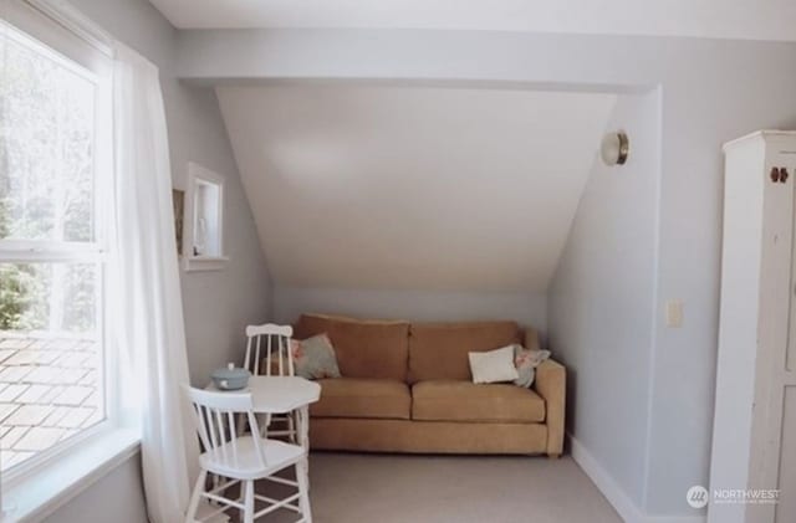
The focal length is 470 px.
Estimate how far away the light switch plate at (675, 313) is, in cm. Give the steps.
Edges: (674, 299), (674, 327)
Real size: about 13.9 cm
Size in pixels = 327 - 299 = 28 px
Depth = focal length * real size / size in pixels = 470 * 13.9 / 28 = 233.3 cm
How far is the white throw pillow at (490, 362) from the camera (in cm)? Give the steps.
Edges: (469, 368), (515, 362)
Real size: about 34.9 cm
Size in pixels = sqrt((515 - 469)^2 + (368 - 362)^2) = 46 px
Depth = focal length * real size / size in pixels = 470 * 34.9 / 46 = 356.6 cm
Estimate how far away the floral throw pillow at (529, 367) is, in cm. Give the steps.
Edges: (520, 344), (520, 387)
Real size: about 31.9 cm
Size in pixels = 387 - 344 = 43 px
Depth = focal length * real size / size in pixels = 470 * 31.9 / 43 = 348.7 cm
